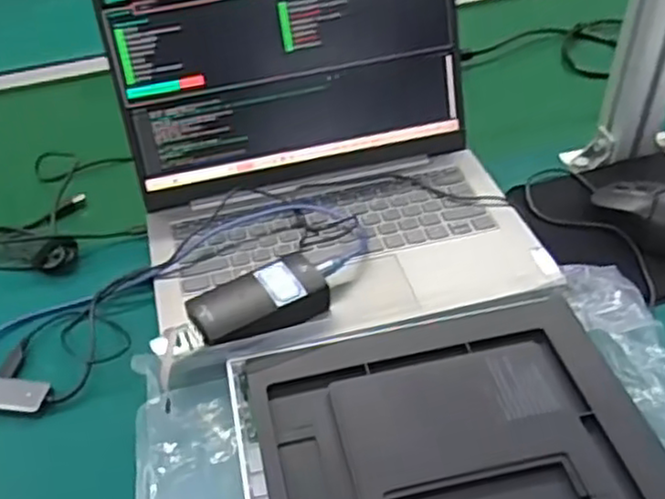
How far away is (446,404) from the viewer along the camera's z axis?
0.48 meters

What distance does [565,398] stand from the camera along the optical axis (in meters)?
0.48

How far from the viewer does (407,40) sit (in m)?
0.72

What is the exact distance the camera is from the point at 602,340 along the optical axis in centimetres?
53.7

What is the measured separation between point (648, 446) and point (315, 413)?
214 millimetres

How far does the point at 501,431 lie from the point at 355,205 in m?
0.29

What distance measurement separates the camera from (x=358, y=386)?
0.49 m

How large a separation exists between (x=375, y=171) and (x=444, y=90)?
10.1 cm

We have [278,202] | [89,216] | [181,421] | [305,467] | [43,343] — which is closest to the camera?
[305,467]

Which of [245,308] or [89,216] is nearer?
[245,308]

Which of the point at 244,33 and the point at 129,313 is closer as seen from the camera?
the point at 129,313

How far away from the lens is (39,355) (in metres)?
0.56

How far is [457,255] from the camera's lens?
617mm

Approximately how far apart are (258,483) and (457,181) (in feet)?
1.24

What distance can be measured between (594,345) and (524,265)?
95 millimetres

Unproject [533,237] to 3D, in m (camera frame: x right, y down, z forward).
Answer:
(0.171, -0.007, 0.628)

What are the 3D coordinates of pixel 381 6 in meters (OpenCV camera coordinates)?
(0.044, -0.218, 0.710)

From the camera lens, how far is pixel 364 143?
29.19 inches

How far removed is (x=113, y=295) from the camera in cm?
60.2

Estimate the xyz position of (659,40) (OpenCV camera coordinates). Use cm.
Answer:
(27.6, -17.1, 65.6)

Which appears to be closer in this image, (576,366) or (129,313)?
(576,366)

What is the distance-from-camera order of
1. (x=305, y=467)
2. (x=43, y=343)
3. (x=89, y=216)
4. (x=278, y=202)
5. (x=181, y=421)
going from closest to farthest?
(x=305, y=467) → (x=181, y=421) → (x=43, y=343) → (x=278, y=202) → (x=89, y=216)

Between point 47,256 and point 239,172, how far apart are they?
0.20 meters
